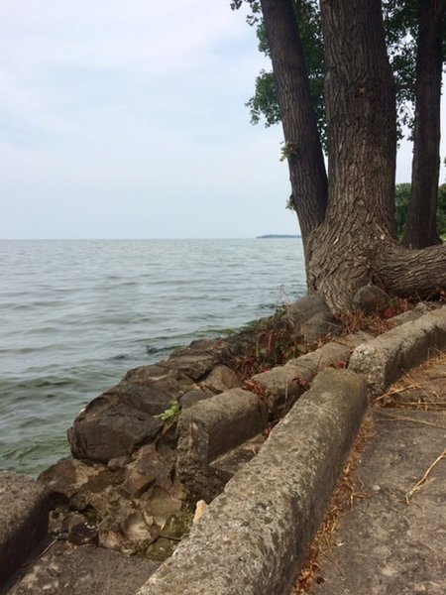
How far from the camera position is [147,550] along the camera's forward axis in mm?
2461

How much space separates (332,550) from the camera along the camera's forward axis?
1811mm

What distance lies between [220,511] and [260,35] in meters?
11.5

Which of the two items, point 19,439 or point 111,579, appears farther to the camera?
point 19,439

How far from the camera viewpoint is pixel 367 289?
6.12m

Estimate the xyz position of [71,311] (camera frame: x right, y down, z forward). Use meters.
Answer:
(-4.28, 0.41, 13.75)

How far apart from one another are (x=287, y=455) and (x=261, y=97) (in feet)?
35.3

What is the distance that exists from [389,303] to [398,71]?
742 centimetres

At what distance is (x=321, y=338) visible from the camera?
512 cm

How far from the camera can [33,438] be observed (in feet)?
18.7

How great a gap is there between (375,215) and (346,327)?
2.11 metres

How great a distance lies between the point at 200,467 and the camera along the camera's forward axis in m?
2.53

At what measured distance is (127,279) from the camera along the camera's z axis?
23281 mm

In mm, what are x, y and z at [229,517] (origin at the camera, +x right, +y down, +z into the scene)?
(21, 725, 1604)

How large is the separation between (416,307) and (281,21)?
5168mm

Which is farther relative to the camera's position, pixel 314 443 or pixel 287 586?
pixel 314 443

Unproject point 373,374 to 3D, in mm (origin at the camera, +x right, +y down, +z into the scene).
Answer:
(981, 502, 3176)

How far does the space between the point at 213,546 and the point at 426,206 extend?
9320 millimetres

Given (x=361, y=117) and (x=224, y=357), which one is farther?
(x=361, y=117)

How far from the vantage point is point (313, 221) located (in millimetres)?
7695

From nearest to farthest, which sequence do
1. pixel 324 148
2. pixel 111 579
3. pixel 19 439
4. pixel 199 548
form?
pixel 199 548 → pixel 111 579 → pixel 19 439 → pixel 324 148

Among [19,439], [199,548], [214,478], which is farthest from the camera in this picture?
[19,439]

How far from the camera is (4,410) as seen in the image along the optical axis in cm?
668
